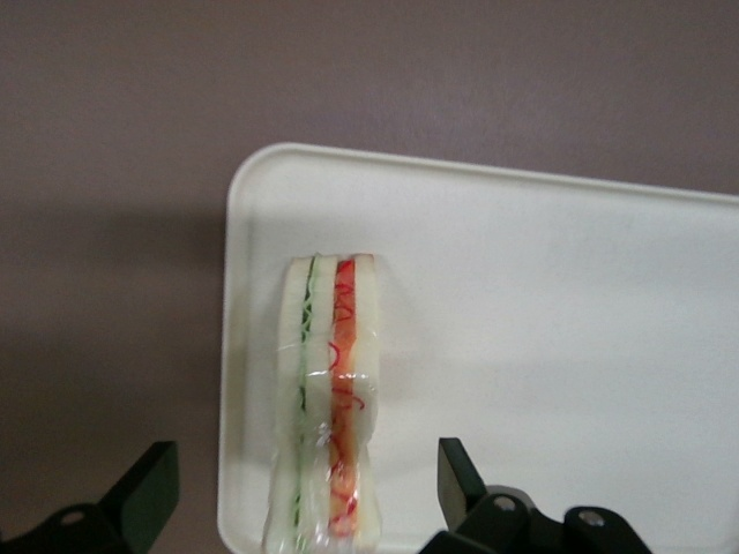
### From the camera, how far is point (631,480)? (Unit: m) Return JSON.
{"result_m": 0.304}

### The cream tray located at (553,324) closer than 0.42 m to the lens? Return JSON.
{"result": true}

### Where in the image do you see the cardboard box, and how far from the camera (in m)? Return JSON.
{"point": null, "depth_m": null}

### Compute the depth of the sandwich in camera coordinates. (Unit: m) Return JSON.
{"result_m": 0.191}

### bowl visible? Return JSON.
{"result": false}

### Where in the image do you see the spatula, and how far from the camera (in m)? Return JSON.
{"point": null, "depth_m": null}

